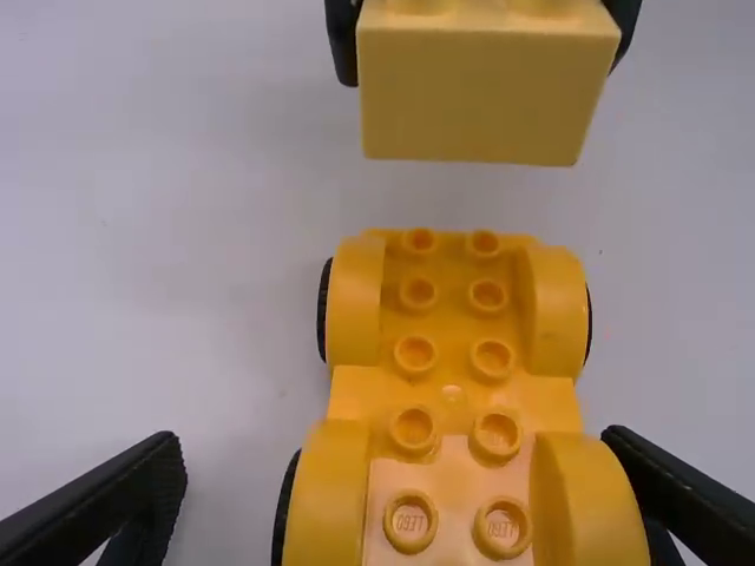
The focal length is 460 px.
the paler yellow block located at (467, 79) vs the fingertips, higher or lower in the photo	higher
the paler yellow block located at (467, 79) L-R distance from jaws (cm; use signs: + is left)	-1.0
